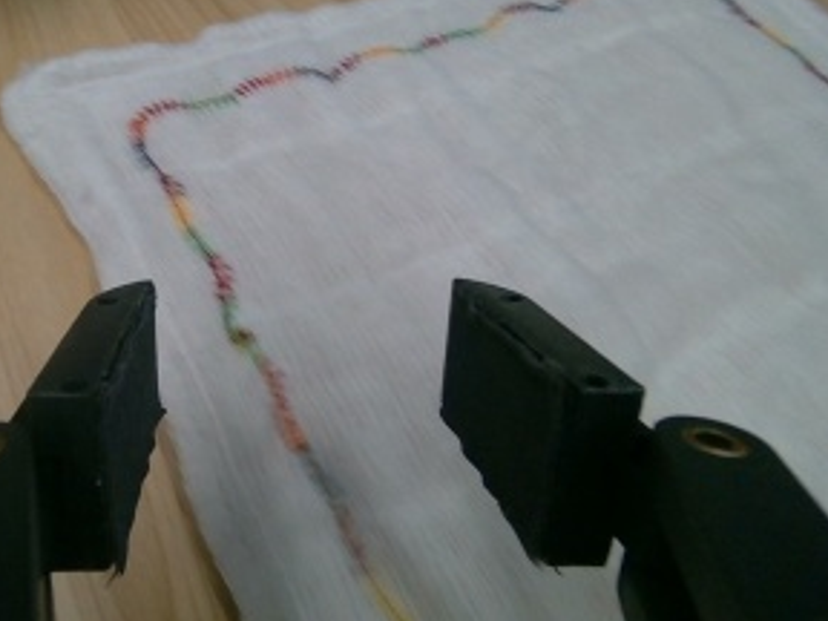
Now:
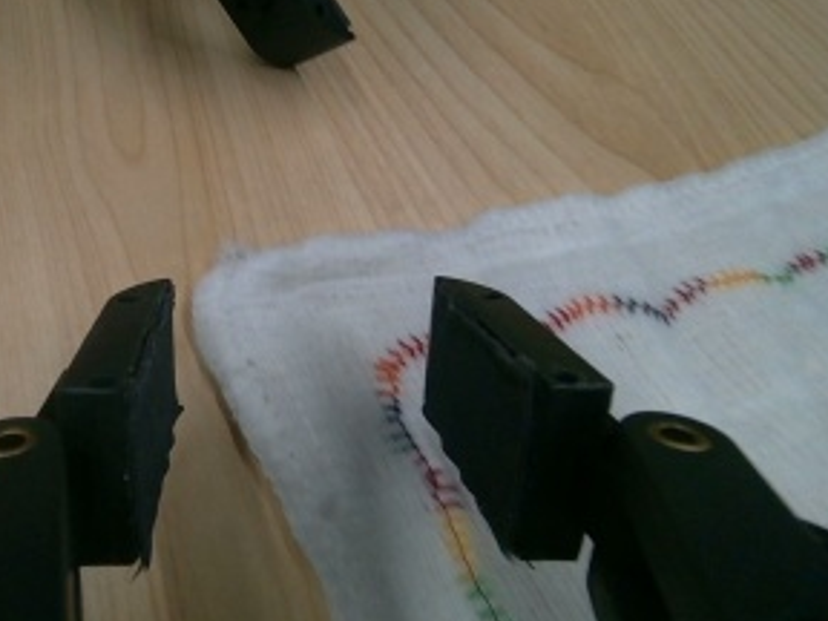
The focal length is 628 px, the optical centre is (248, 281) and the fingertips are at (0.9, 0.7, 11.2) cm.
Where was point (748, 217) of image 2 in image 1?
[397, 17]
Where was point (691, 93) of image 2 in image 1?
out of view
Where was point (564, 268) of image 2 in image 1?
[263, 55]
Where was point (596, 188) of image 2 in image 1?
[292, 8]
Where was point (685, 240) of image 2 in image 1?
[350, 33]
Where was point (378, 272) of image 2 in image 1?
[132, 71]
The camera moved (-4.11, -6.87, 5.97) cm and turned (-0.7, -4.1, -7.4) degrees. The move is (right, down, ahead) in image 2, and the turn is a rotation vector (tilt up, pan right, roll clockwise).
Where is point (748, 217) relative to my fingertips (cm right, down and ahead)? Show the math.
In image 1: (397, 17)
Lens distortion: small
Corrected for the turn = (397, 17) rotated by (0.7, 4.1, 7.4) degrees = (481, 27)
Shift in x = 481 − 748 = -267 px
Pixels from centre = 481 − 248 = 233 px
Depth = (focal length × move right − pixels from centre × move ahead) / shift = (628 × (-4.11) − 233 × 5.97) / (-267) = (-2581.08 − 1391.01) / (-267) = -3972.09 / (-267) = 14.9 cm
Right of the camera = (x − centre x) × depth / focal length = (748 − 248) × 14.9 / 628 = 11.9 cm
Down from the camera = (y − centre y) × depth / focal length = (217 − 281) × 14.9 / 628 = -1.5 cm
Offset = (right, down, depth) − fingertips = (11.9, -1.5, 14.9) − (0.9, 0.7, 11.2) = (11.0, -2.2, 3.7) cm
Would closing now pinch that exact spot? no
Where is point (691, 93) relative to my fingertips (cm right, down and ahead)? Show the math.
In image 1: out of view, so can't triangulate
Depth by eye ≈ 16.6 cm
Right of the camera = (x − centre x) × depth / focal length = (691 − 248) × 16.6 / 628 = 11.7 cm
Down from the camera = (y − centre y) × depth / focal length = (93 − 281) × 16.6 / 628 = -5.0 cm
Offset = (right, down, depth) − fingertips = (11.7, -5.0, 16.6) − (0.9, 0.7, 11.2) = (10.8, -5.7, 5.4) cm
Would closing now pinch that exact spot? no
